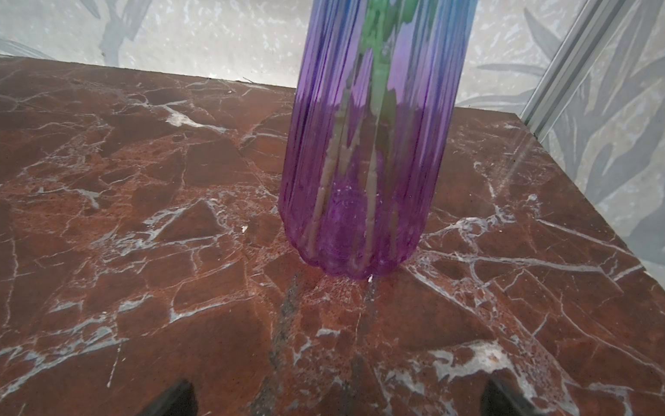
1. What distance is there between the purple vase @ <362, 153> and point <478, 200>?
18.4 centimetres
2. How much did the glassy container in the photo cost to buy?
The photo can't tell us what it cost.
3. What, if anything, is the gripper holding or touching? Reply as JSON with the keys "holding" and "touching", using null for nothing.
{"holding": null, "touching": null}
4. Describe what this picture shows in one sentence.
A translucent, ribbed vase shading from purple to blue, with green stems inside, stands on a reddish-brown marbled surface in front of a pale wall with a grey leaf pattern.
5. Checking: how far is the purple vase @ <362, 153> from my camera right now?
15.1 centimetres
